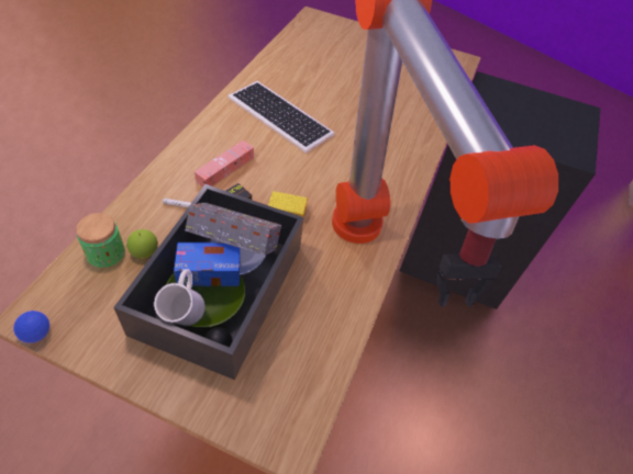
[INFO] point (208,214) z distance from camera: 1.09 m
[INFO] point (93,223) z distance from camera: 1.12 m
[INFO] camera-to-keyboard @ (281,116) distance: 1.57 m
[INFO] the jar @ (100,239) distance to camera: 1.09 m
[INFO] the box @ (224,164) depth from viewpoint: 1.37 m
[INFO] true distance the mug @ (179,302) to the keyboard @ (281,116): 0.75 m
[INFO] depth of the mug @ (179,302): 1.06 m
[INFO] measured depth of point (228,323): 1.11 m
